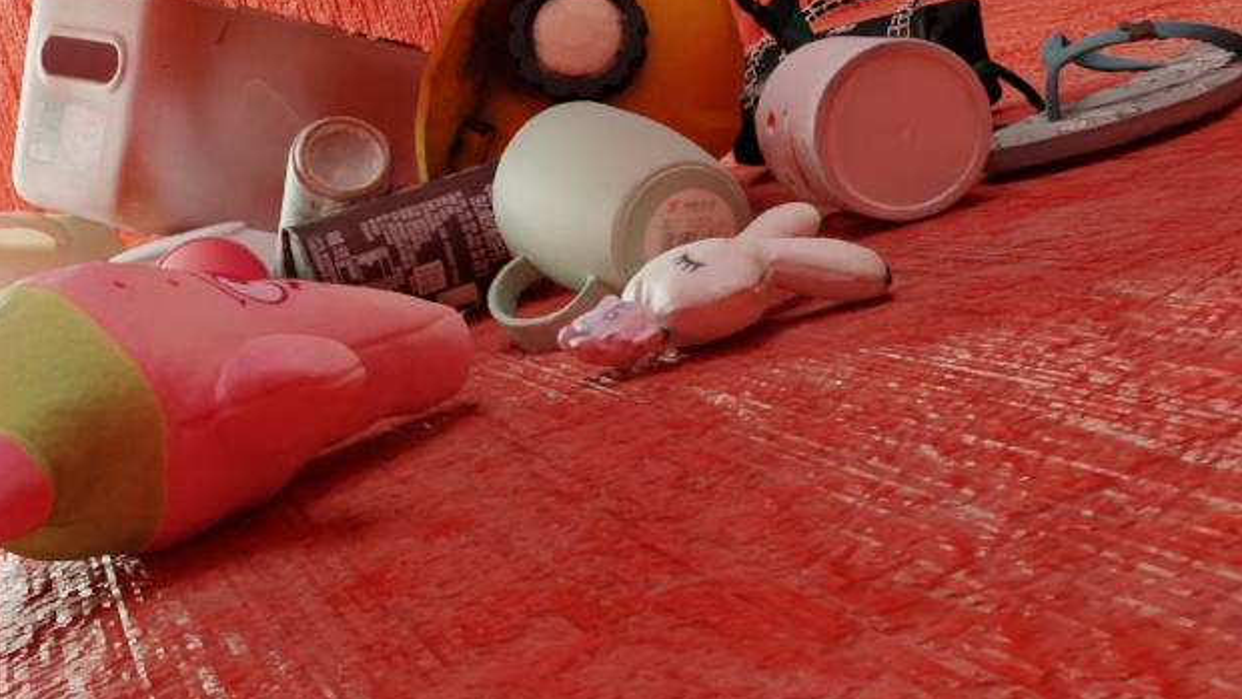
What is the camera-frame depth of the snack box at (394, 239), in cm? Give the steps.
Edge pixels: (279, 273), (493, 209)
Physical size across the view ≈ 11.0 cm
Size in the image = √((493 − 279)² + (273 − 209)²) = 223 px
Focal length ≈ 1840 px
Distance = focal length × physical size / size in the image = 1840 × 11.0 / 223 = 90.8 cm
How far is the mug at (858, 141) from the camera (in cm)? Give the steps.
Edge pixels: (755, 129), (992, 129)
Physical size across the view ≈ 10.9 cm
Size in the image = 992 − 755 = 237 px
Distance = focal length × physical size / size in the image = 1840 × 10.9 / 237 = 84.6 cm
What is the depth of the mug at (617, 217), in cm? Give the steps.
Edge pixels: (488, 307), (722, 163)
Physical size across the view ≈ 11.5 cm
Size in the image = √((722 − 488)² + (307 − 163)²) = 275 px
Distance = focal length × physical size / size in the image = 1840 × 11.5 / 275 = 76.9 cm
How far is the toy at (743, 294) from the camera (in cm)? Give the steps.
Edge pixels: (558, 341), (874, 252)
Physical size across the view ≈ 11.9 cm
Size in the image = √((874 − 558)² + (341 − 252)²) = 328 px
Distance = focal length × physical size / size in the image = 1840 × 11.9 / 328 = 66.8 cm
